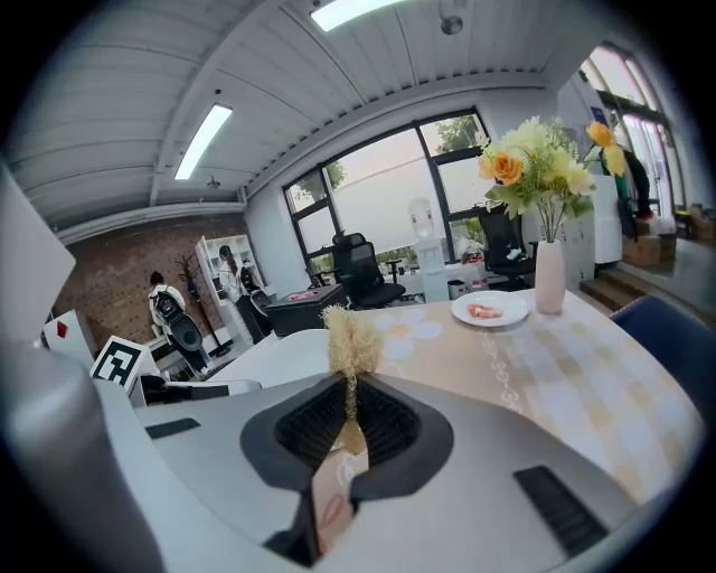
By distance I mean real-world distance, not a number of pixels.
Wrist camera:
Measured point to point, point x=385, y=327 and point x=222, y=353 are 3.2 meters apart.
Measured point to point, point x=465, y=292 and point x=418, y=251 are 0.8 meters apart.
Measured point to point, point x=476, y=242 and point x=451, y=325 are 2.3 meters apart.
